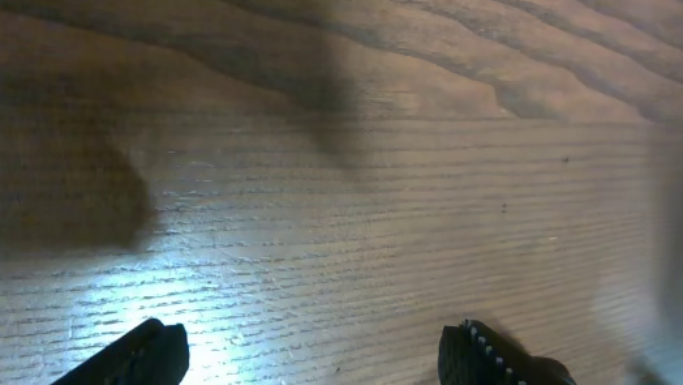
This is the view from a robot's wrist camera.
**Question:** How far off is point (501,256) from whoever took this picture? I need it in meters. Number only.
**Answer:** 0.18

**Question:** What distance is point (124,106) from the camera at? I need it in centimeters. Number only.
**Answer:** 10

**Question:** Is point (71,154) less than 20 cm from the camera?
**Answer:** yes

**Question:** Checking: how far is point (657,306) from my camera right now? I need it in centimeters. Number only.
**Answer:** 26

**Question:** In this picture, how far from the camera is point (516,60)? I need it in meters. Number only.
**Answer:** 0.16

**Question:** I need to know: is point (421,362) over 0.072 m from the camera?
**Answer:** yes

